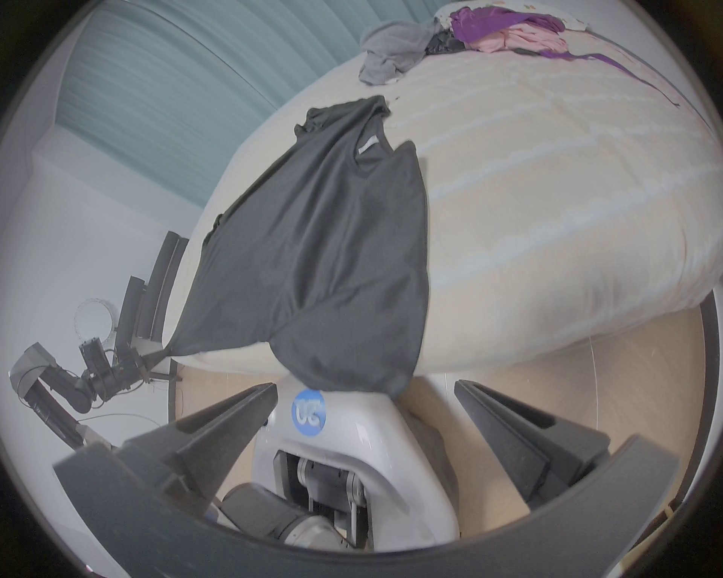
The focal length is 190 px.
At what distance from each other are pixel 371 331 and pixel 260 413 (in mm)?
100

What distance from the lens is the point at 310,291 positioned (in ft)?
0.621

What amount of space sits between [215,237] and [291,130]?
1.247ft

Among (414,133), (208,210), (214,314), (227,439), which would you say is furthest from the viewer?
(208,210)

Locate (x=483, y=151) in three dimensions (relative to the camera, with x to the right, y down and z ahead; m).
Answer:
(0.117, -0.131, 0.142)

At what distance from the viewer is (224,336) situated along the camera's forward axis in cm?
26.4

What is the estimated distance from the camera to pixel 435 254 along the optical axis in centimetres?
14.3

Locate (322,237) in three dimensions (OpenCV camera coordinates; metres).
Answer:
(-0.042, -0.057, 0.207)

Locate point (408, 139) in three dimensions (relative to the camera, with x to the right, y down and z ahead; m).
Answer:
(0.058, -0.182, 0.197)

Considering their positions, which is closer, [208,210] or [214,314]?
[214,314]

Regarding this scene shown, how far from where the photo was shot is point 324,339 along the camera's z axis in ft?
0.566

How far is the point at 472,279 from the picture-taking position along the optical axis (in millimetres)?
124

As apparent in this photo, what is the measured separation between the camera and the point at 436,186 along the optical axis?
0.522 ft

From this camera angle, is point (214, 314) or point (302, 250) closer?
point (302, 250)

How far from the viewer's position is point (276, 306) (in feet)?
0.686

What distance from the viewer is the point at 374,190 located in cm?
19.2

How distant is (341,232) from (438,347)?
0.140 metres

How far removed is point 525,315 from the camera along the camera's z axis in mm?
106

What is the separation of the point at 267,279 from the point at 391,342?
17.8 centimetres

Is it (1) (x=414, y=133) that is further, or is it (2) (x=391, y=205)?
(1) (x=414, y=133)

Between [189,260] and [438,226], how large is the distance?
2.863ft

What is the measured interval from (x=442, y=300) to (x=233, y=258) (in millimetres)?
360

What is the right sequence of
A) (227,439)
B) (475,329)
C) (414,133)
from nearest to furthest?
(227,439), (475,329), (414,133)
